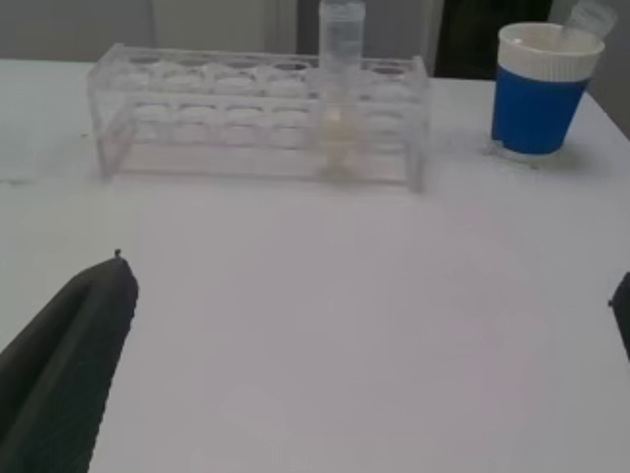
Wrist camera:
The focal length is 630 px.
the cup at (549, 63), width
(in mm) 62
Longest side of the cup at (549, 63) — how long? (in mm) 104
